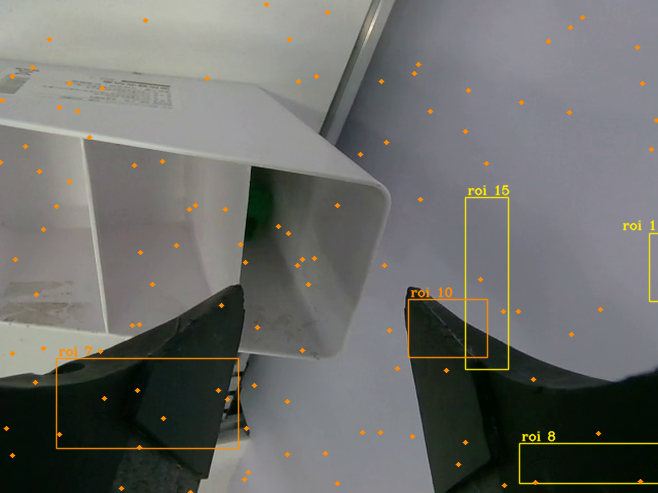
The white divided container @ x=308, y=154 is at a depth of 15.5 cm.
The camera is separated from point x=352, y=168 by 15.2 cm.
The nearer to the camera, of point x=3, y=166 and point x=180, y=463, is point x=180, y=463.
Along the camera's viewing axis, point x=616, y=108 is 16.8 cm out.
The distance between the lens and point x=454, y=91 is 23.7 cm.
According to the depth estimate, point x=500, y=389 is 6.2 cm from the camera.
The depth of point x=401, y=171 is 26.9 cm.
